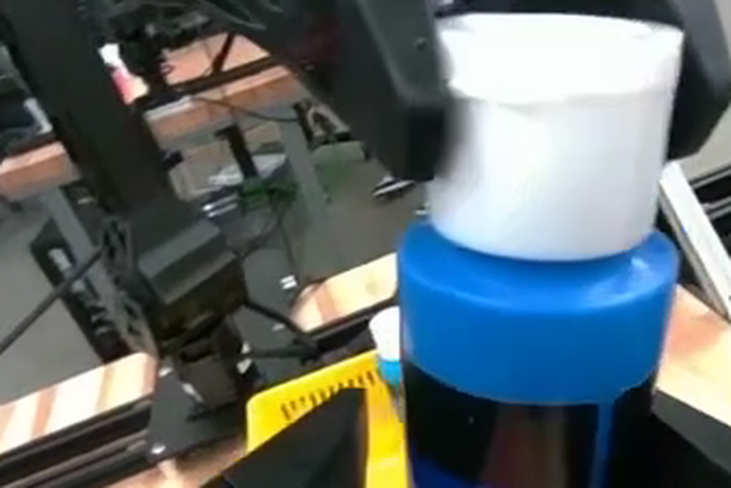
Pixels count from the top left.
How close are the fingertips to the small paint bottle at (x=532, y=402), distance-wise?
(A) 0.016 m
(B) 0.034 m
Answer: B
